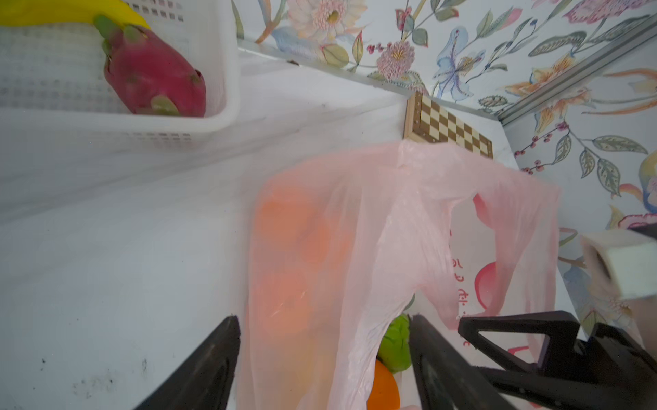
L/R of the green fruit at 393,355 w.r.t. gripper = right
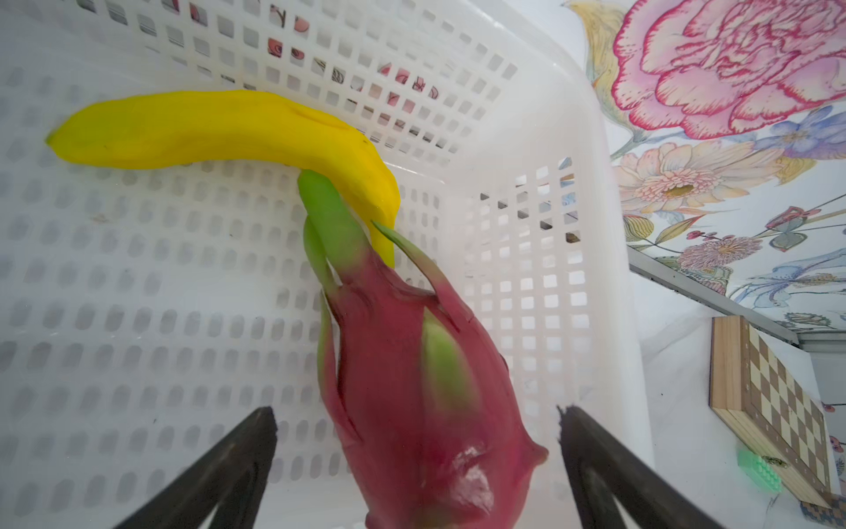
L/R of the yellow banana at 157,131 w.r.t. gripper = left
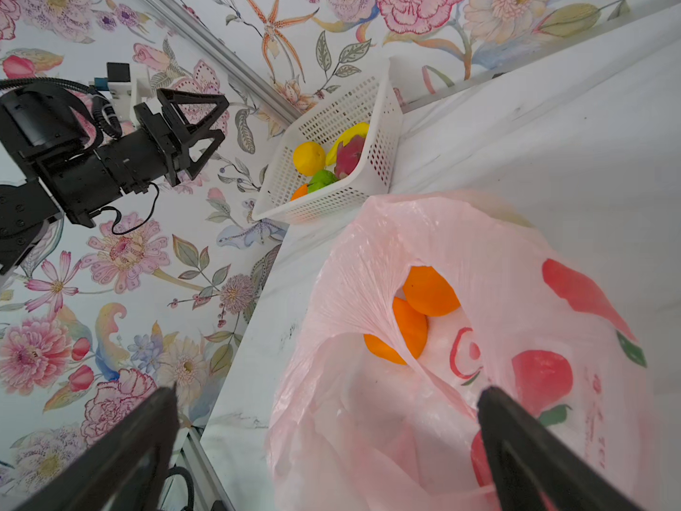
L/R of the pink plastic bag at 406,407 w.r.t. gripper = right
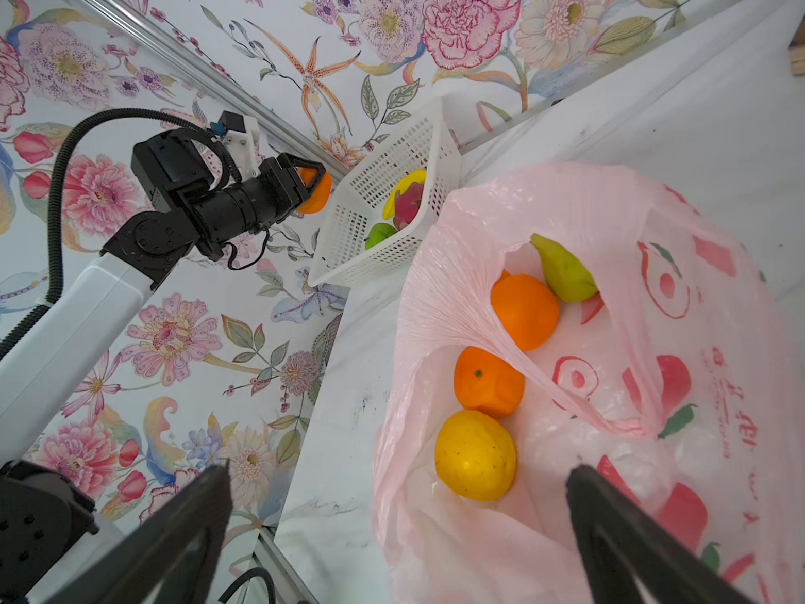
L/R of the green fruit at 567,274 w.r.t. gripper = right
